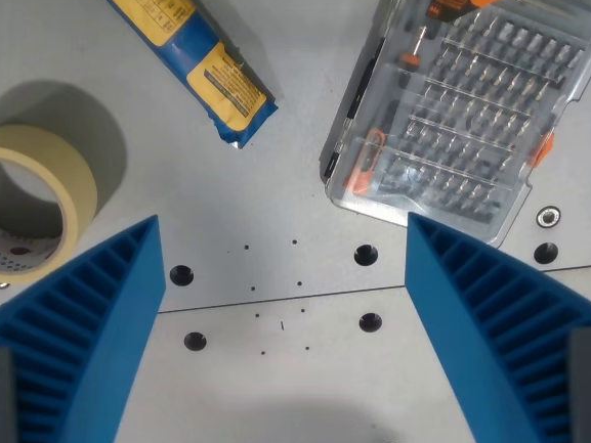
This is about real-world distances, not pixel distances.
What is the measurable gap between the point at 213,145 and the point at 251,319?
14.5 cm

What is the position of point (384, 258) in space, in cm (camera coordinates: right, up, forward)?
(6.7, -2.8, 46.8)

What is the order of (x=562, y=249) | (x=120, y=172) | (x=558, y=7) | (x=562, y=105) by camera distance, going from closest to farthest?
(x=558, y=7) → (x=562, y=105) → (x=120, y=172) → (x=562, y=249)

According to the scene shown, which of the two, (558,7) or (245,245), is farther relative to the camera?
(245,245)

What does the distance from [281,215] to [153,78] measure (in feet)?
0.426

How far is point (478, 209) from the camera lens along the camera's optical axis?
43.1 cm

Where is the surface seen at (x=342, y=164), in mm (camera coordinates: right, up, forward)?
(32, 39, 420)

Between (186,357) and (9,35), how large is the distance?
26.9 centimetres

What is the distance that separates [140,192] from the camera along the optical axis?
1.445ft

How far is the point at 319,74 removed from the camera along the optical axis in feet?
1.342

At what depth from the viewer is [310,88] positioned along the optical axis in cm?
41.3

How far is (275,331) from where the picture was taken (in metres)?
0.492

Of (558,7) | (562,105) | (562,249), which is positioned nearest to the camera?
(558,7)

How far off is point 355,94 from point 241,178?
9.9 cm

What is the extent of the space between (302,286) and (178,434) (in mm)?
180

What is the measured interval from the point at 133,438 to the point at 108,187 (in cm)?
23.3

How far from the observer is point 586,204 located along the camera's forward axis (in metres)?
0.453

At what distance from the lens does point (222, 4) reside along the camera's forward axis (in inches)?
15.33

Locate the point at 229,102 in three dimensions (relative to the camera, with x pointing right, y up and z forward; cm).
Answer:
(-4.1, 7.4, 38.7)

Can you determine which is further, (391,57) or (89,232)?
(89,232)

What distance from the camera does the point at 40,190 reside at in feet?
1.431

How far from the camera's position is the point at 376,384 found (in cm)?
51.7
